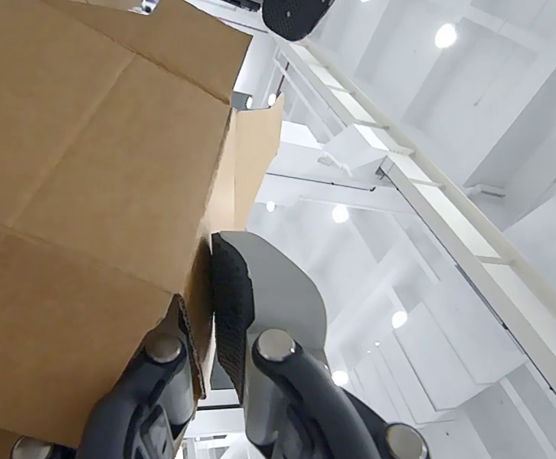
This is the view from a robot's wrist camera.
(1) Based on this photo, what's the distance between the point at <492, 429> and the point at <514, 118> in centimeters?
Solution: 408
(2) is the point at <467, 91> further away than 340 cm from cam
True or false?
Solution: true
(3) Say the depth of the point at <387, 86>. Give it in centimeters.
Solution: 641
(4) How far off is the point at <514, 118> from whoever took this picture in centimeters?
Solution: 478
